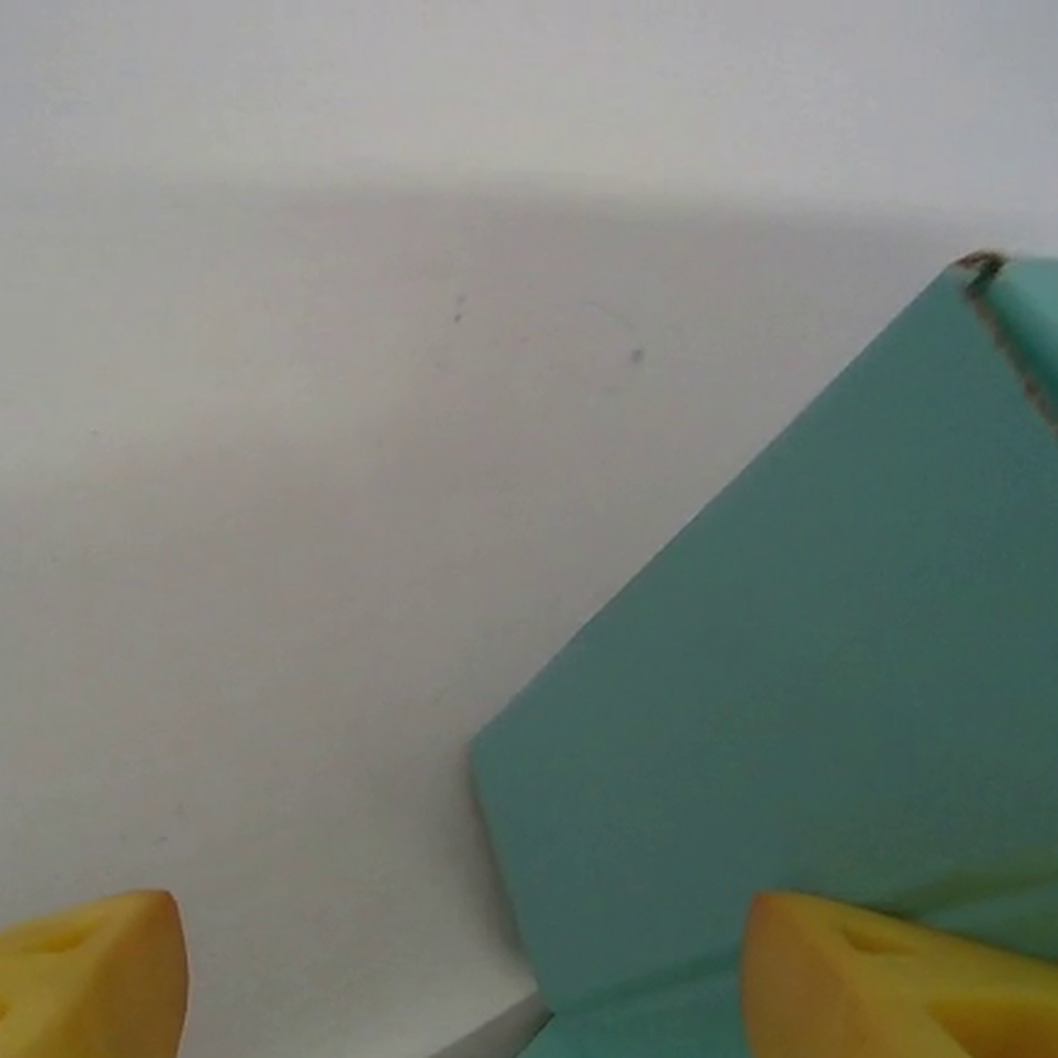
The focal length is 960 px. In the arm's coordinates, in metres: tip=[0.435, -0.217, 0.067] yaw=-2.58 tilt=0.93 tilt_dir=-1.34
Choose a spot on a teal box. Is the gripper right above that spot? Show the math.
Teal box: pixel (920, 679)
Spot straight below the gripper: (337, 952)
Gap right in the image: about 0.022 m
Gap up in the image: about 0.018 m
Image right, in the arm's axes = (cos(yaw), sin(yaw)) = (cos(-2.58), sin(-2.58)) = (-0.846, -0.533)
Image up, in the arm's axes = (-sin(yaw), cos(yaw)) = (0.533, -0.846)
Move = gap right * image right + gap up * image up = 0.022 * (-0.846, -0.533) + 0.018 * (0.533, -0.846) = (-0.009, -0.027) m
Goal = tip + move = (0.435, -0.217) + (-0.009, -0.027) = (0.426, -0.244) m
Distance to move = sqrt((-0.009)^2 + (-0.027)^2) = 0.028 m
Lined up (within 0.02 m)? 0.028 >= 0.02, so no
